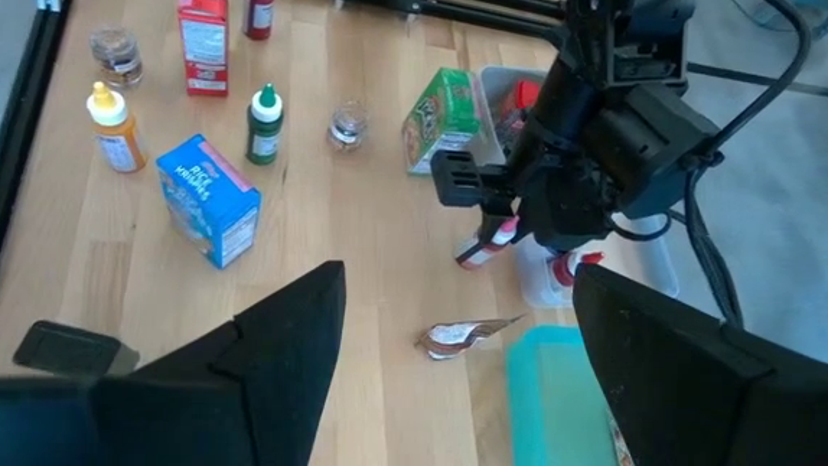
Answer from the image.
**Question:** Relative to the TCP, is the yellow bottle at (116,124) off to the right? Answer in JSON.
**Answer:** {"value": false}

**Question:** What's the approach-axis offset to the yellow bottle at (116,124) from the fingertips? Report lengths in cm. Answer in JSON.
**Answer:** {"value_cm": 29.8}

